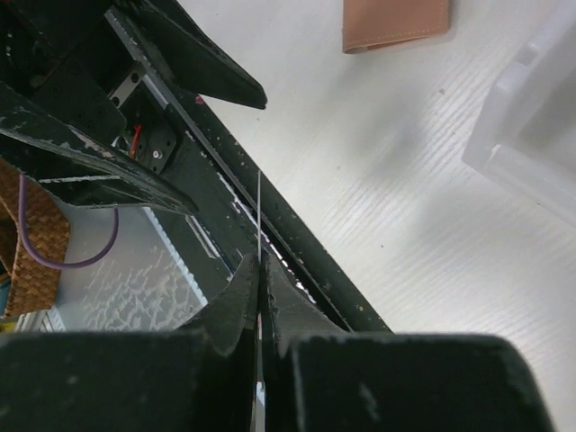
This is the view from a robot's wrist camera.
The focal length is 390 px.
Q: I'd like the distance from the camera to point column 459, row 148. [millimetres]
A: 274 millimetres
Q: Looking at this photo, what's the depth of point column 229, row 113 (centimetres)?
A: 39.7 centimetres
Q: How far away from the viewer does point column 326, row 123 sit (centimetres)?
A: 33.2 centimetres
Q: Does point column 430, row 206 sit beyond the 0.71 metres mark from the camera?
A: no
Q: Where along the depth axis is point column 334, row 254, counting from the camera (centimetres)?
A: 33.7 centimetres
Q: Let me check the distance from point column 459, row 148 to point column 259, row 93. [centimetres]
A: 15.4 centimetres
